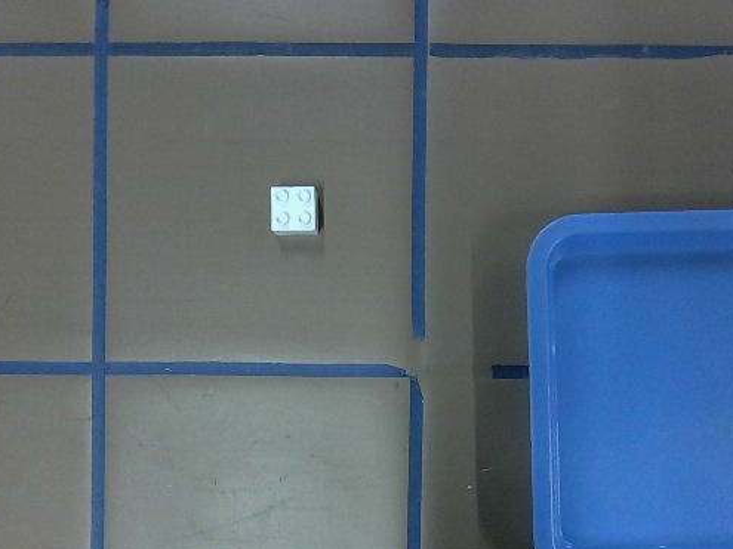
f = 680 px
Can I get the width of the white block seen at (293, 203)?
34 millimetres
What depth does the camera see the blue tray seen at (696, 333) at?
508 millimetres
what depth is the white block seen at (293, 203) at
504 millimetres
